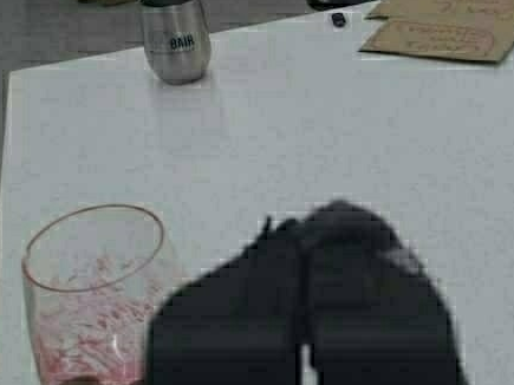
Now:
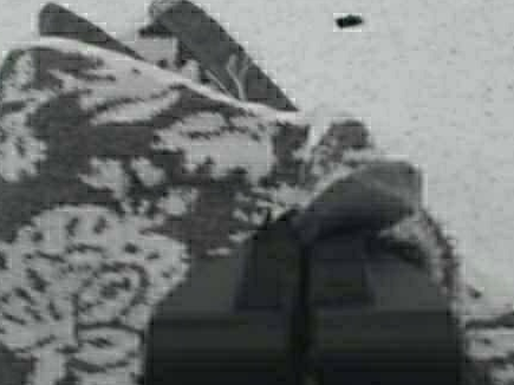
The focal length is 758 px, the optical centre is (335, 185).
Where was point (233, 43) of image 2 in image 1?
hidden
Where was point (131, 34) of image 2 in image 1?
hidden
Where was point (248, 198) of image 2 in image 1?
out of view
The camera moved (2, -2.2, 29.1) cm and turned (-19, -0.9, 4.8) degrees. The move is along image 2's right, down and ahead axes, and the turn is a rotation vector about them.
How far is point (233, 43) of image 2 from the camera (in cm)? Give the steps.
Same point in image 1: hidden, so can't triangulate
Depth ≈ 25.0 cm
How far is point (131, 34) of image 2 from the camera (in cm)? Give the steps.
Same point in image 1: hidden, so can't triangulate
Depth ≈ 25.7 cm
